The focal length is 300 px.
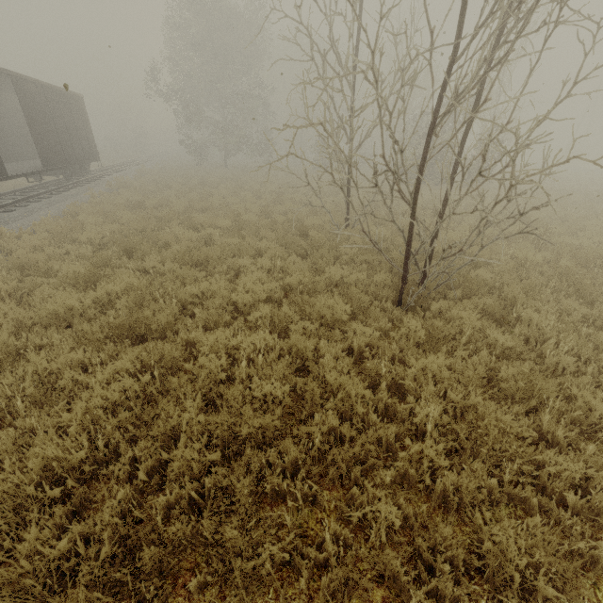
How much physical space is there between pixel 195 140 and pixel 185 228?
2540cm

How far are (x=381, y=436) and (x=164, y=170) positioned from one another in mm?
30836

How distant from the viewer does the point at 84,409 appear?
3.37 metres

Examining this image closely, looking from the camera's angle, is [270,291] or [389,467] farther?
[270,291]

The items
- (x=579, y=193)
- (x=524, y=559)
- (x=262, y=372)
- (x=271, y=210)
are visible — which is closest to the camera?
(x=524, y=559)

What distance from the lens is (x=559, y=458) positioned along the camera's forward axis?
313 cm

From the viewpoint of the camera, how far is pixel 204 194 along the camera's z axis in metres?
15.5

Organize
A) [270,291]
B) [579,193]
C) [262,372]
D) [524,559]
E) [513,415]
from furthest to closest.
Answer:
[579,193] > [270,291] > [262,372] > [513,415] > [524,559]

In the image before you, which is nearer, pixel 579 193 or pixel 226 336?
pixel 226 336

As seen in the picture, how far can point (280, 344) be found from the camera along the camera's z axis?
4660 mm

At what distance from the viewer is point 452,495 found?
121 inches

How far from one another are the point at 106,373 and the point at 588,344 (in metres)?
7.22

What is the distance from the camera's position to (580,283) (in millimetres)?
6656

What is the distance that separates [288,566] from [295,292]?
194 inches

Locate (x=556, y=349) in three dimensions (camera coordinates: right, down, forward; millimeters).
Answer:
(4428, 827, 5238)

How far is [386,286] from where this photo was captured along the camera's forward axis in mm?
6695

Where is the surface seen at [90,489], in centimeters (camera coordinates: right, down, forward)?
(-219, 195, 313)

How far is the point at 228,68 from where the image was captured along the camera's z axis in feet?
84.7

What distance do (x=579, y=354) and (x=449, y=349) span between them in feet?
7.23

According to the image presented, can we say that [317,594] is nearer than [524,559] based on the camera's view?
No

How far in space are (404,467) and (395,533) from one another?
0.58 meters

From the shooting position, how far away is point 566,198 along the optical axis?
16.4 meters
